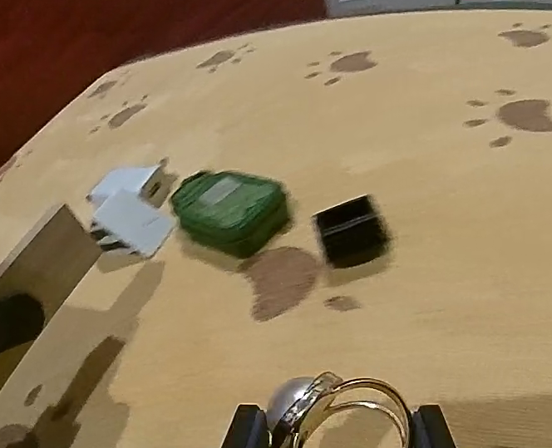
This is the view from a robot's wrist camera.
- how far apart pixel (441, 16) and pixel (535, 308)
Options: 652 millimeters | 364 millimeters | 203 millimeters
- 364 millimeters
- Say the depth of pixel (361, 317).
Options: 201 millimeters | 137 millimeters
- 201 millimeters
- How far from pixel (242, 326) is pixel (351, 297)?
Options: 75 millimeters | 48 millimeters
- 48 millimeters
